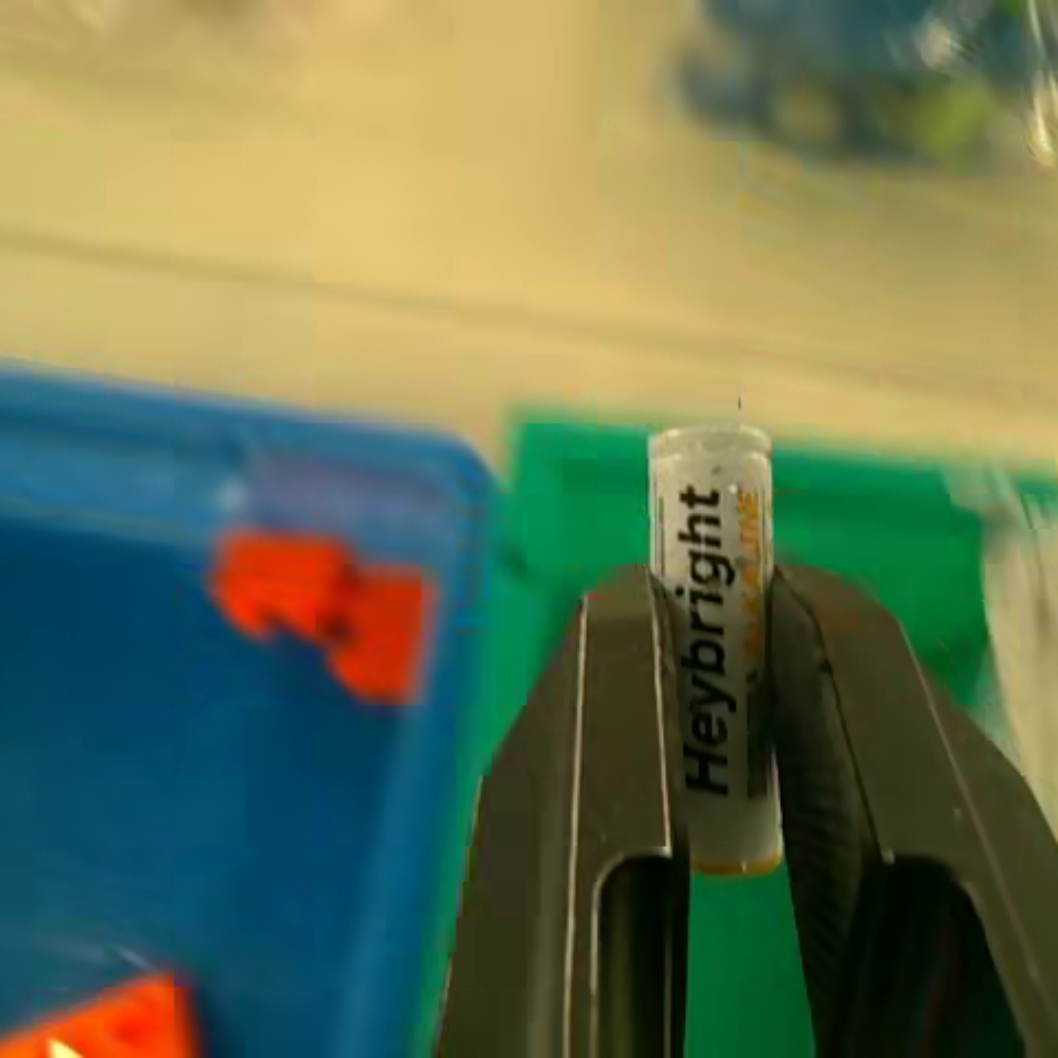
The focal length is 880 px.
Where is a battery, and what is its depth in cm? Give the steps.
Pixel: (713, 638)
Opposite edges: (708, 426), (720, 871)
Span in pixels = √((720 − 708)² + (871 − 426)²) = 445 px
Physical span ≈ 4.5 cm
Distance = focal length × physical span / span in pixels = 880 × 4.5 / 445 = 8.9 cm
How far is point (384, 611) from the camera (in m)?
0.213
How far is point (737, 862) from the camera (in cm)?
8.6
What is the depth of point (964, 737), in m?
0.064
